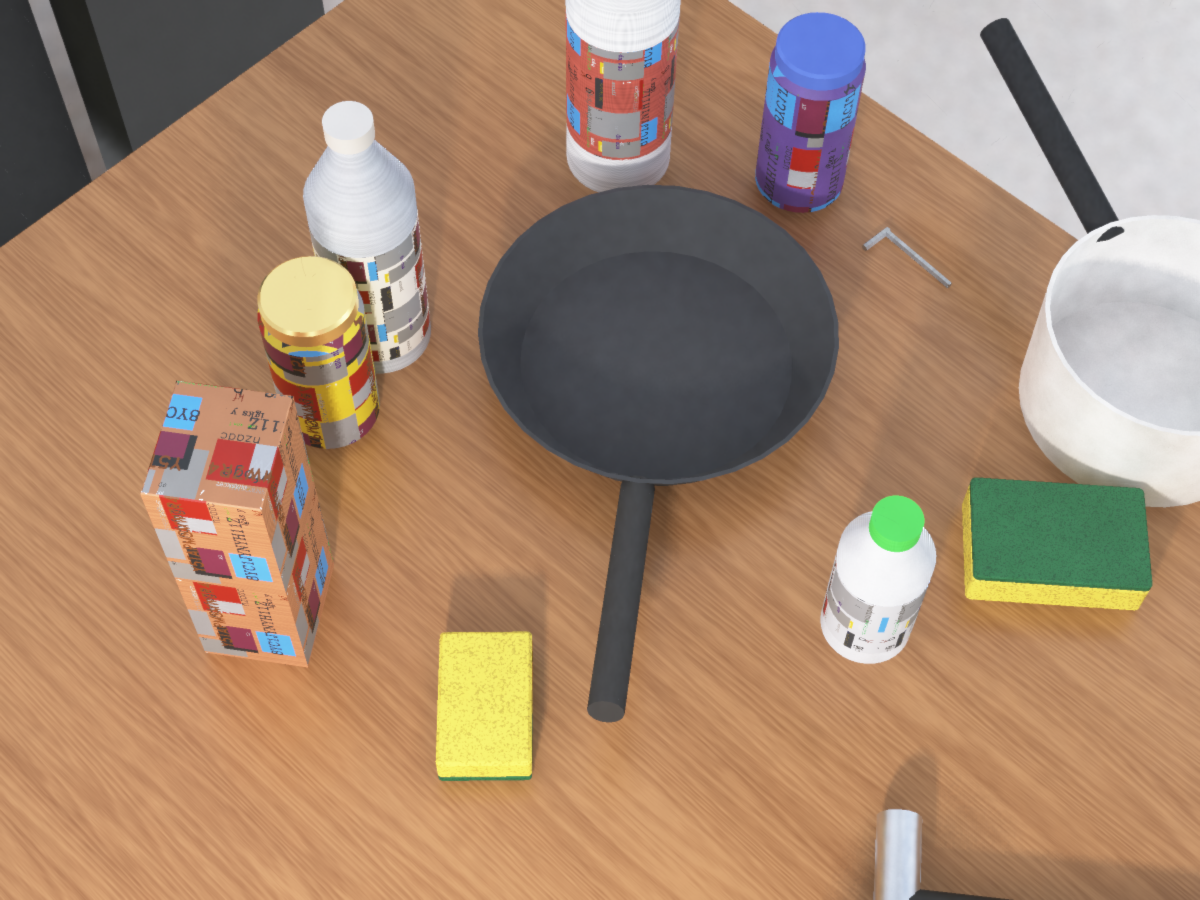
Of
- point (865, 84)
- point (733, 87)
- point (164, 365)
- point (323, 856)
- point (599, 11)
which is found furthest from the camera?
point (865, 84)

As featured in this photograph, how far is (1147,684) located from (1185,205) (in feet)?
4.952

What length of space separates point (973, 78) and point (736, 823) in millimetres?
1751

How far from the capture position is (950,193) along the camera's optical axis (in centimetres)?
135.6

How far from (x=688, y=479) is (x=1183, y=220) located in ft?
1.220

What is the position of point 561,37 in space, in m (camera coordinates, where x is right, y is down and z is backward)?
(-0.030, -0.316, -1.429)

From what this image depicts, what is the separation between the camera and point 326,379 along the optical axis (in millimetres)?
1163

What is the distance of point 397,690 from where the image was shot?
3.781ft

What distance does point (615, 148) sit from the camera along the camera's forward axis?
130.6cm

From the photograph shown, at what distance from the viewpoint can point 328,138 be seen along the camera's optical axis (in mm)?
1097

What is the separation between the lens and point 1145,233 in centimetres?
123.9

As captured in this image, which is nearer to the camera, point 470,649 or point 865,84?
point 470,649

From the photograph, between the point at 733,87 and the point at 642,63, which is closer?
the point at 642,63

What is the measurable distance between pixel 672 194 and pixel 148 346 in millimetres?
377

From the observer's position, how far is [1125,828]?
1.113 m

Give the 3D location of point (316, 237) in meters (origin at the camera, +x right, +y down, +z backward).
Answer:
(-0.176, -0.132, -1.161)

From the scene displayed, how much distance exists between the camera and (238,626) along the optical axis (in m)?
1.120
